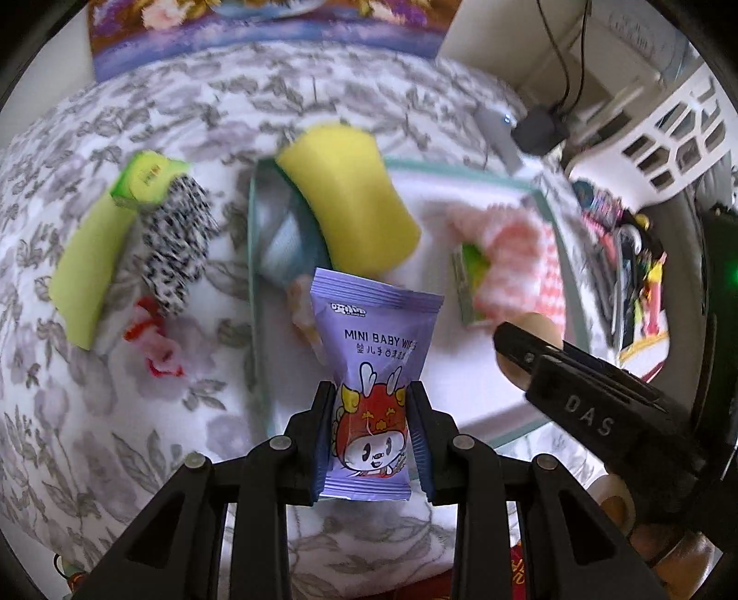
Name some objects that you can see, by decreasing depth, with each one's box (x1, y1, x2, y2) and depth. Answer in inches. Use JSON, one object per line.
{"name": "black power adapter", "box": [511, 105, 569, 156], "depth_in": 8.8}
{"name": "white tray", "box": [251, 159, 589, 447], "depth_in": 8.2}
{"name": "green small box", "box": [452, 243, 490, 326], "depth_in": 8.0}
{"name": "pink checkered cloth", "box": [449, 204, 566, 338], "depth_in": 6.8}
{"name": "yellow sponge", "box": [276, 124, 421, 277], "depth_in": 5.5}
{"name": "leopard print scrunchie", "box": [141, 175, 218, 314], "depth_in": 5.4}

